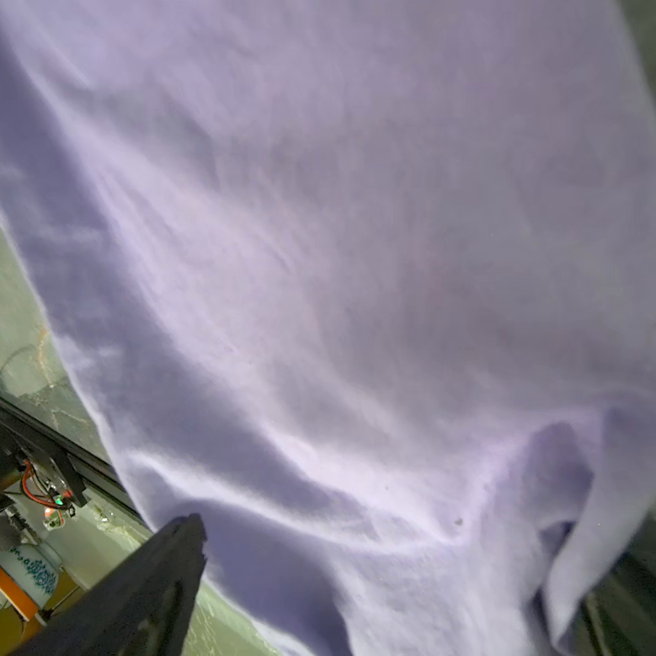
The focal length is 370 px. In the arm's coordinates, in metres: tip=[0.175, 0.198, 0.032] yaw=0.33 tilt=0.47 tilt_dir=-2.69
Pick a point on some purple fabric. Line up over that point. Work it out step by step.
Purple fabric: at (293, 142)
Spot straight below the gripper: (406, 487)
Offset right in the picture ≈ -0.024 m
Offset up in the picture ≈ 0.084 m
Picture right, in the arm's axes = (cos(yaw), sin(yaw)) = (cos(0.33), sin(0.33)) = (0.946, 0.324)
Picture up, in the arm's axes = (-sin(yaw), cos(yaw)) = (-0.324, 0.946)
Move = offset right × picture right + offset up × picture up = -0.024 × (0.946, 0.324) + 0.084 × (-0.324, 0.946) = (-0.050, 0.072) m
New position = tip + move = (0.175, 0.198) + (-0.050, 0.072) = (0.125, 0.270) m
Length of the move = √((-0.050)² + 0.072²) = 0.088 m
Lined up before moving (within 0.02 m)? 0.088 ≥ 0.02, so no
